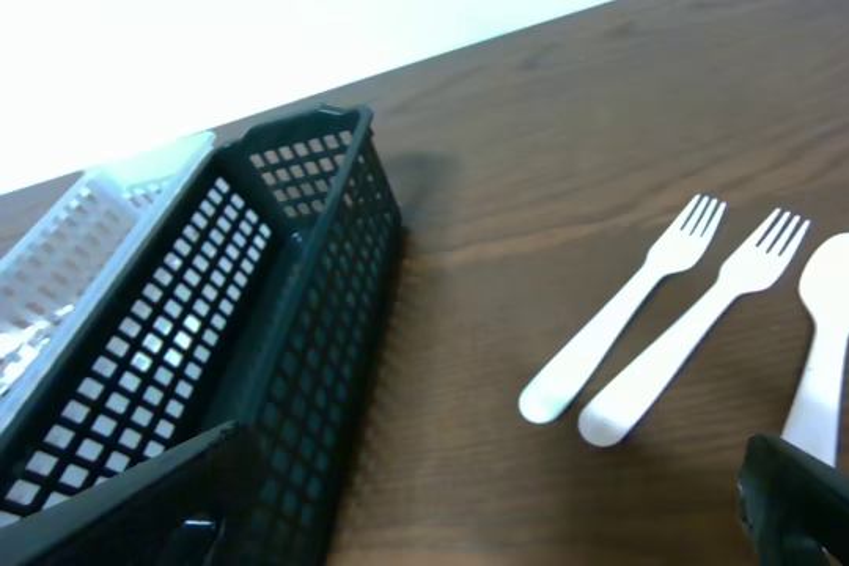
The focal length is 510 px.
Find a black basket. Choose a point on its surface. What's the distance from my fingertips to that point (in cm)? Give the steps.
Where the fingertips would meet: pixel (497, 468), depth ≈ 9.5 cm
Black basket: pixel (228, 332), depth ≈ 32.0 cm
Forward = object depth - fingertip depth = 32.0 - 9.5 = 22.5 cm
Right of the fingertips ≈ -16.9 cm
Down from the fingertips ≈ -0.2 cm
Straight-line distance = sqrt(forward^2 + right^2 + down^2) = sqrt(22.5^2 + (-16.9)^2 + (-0.2)^2) = 28.1 cm
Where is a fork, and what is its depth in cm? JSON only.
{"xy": [752, 268], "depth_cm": 26.2}
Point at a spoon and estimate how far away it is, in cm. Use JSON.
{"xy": [843, 282], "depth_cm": 24.2}
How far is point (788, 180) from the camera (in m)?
0.296
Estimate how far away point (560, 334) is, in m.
0.270
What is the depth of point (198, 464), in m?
0.079
